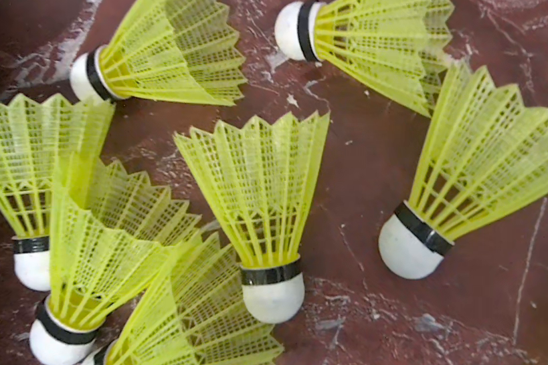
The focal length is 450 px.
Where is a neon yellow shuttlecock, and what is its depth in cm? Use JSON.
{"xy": [255, 167], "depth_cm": 16.7}
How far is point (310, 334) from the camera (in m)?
0.20
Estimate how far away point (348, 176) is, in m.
0.21
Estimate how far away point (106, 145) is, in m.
0.23
